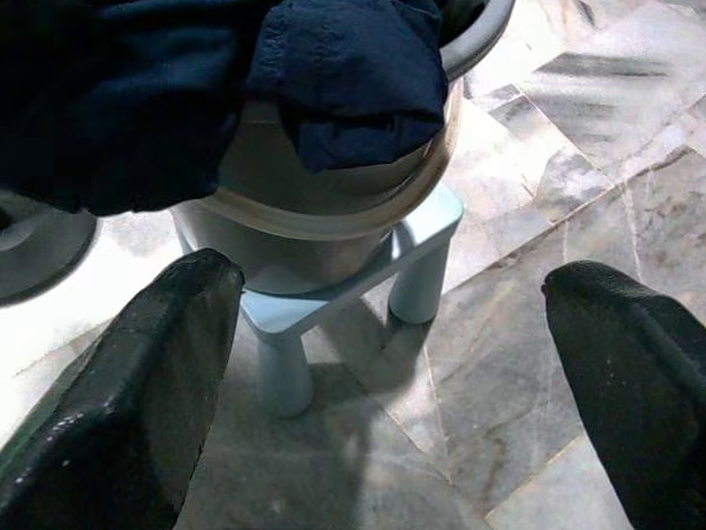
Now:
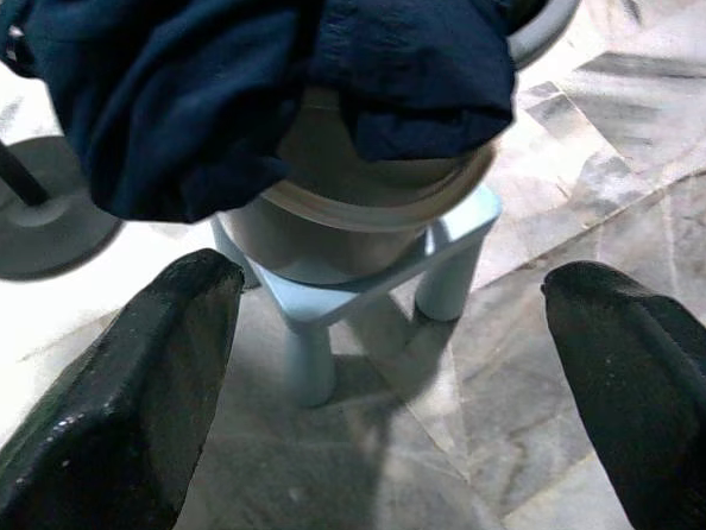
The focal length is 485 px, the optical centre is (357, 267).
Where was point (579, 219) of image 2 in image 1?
[545, 216]
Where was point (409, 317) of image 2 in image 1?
[383, 322]
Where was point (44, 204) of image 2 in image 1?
[8, 230]
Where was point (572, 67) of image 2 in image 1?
[531, 69]
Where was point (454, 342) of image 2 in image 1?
[429, 344]
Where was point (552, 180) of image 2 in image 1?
[516, 179]
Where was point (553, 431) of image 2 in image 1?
[530, 426]
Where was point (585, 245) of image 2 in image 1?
[552, 241]
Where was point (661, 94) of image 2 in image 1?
[617, 92]
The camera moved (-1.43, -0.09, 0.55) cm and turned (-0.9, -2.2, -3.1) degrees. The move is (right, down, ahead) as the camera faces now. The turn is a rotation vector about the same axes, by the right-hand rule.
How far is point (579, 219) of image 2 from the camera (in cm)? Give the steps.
Same point in image 1: (545, 216)
Lens distortion: small
Corrected for the turn = (545, 216) rotated by (0.9, 2.2, 3.1) degrees = (570, 218)
Disparity in x = 570 - 579 = -9 px, too small to triangulate
Estimated depth ≈ 89.9 cm
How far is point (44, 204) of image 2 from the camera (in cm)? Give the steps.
Same point in image 1: (8, 230)
Lens distortion: small
Corrected for the turn = (8, 230) rotated by (0.9, 2.2, 3.1) degrees = (38, 206)
Disparity in x = 38 - 44 = -6 px, too small to triangulate
Estimated depth ≈ 81.0 cm
